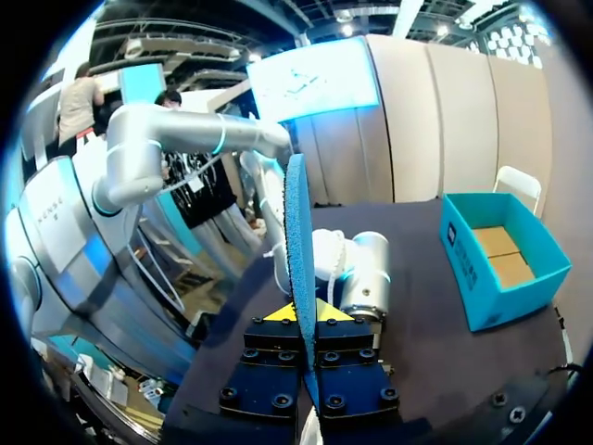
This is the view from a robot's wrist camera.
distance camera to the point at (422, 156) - 160.8 centimeters
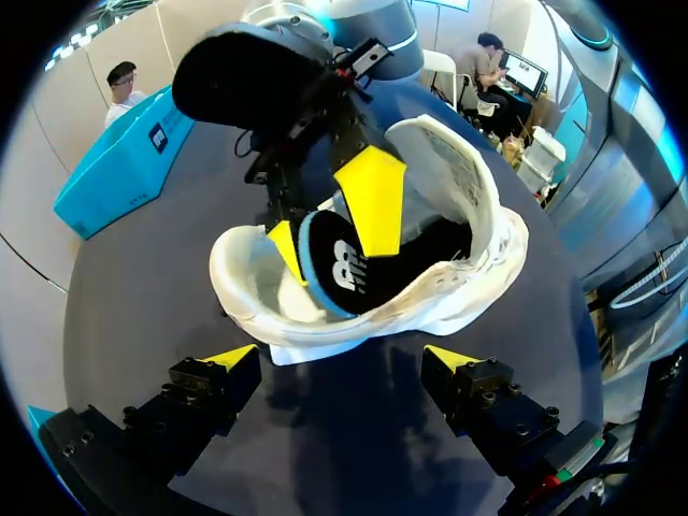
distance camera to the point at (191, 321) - 20.0 centimeters
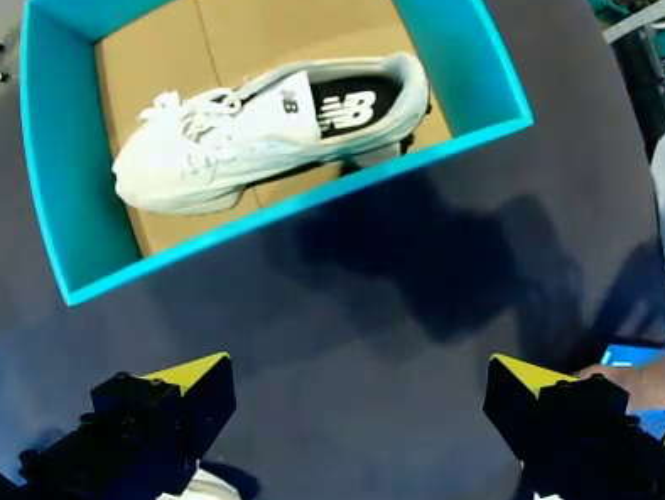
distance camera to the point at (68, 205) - 23.9 centimeters
